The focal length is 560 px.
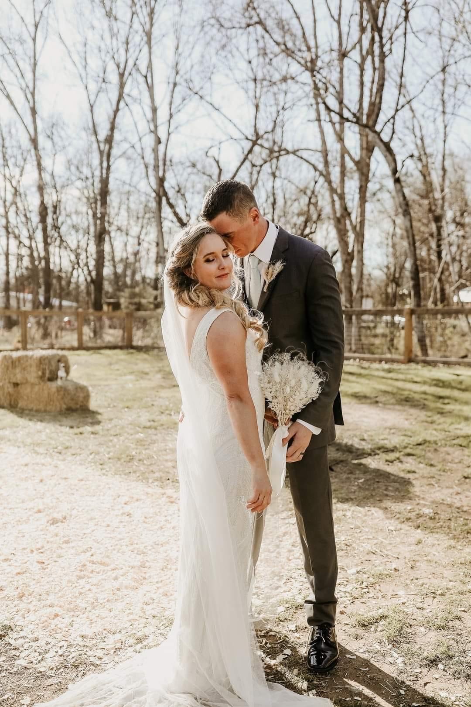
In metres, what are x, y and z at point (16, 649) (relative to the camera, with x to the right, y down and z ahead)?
(-1.09, 1.47, 2.79)

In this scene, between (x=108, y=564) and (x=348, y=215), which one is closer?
(x=108, y=564)

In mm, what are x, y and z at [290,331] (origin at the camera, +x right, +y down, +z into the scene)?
(251, -101, 2574)

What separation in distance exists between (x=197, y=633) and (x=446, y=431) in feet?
19.1

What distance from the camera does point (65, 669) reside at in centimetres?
261

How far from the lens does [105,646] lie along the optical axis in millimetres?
2824

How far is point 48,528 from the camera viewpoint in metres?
4.50

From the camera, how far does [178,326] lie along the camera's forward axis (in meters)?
2.33

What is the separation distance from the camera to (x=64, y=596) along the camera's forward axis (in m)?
3.40

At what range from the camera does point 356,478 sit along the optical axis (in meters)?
5.77

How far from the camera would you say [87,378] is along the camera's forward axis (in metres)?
12.4

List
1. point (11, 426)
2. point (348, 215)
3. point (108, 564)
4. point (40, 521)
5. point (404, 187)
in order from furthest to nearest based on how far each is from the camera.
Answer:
1. point (404, 187)
2. point (348, 215)
3. point (11, 426)
4. point (40, 521)
5. point (108, 564)

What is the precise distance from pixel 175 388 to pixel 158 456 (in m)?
4.51

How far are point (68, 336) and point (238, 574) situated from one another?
17180mm

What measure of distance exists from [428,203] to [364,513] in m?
18.4

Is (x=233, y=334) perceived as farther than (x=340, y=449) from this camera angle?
No

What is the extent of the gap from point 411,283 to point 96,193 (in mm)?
15683

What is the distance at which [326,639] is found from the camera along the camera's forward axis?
261 centimetres

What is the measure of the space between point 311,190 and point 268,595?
18.7 m

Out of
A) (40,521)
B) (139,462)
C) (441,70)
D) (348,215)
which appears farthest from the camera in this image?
(348,215)

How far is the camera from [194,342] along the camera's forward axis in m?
2.20

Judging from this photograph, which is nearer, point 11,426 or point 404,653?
point 404,653

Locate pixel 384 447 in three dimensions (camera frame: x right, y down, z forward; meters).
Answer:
(1.81, 1.14, 6.79)
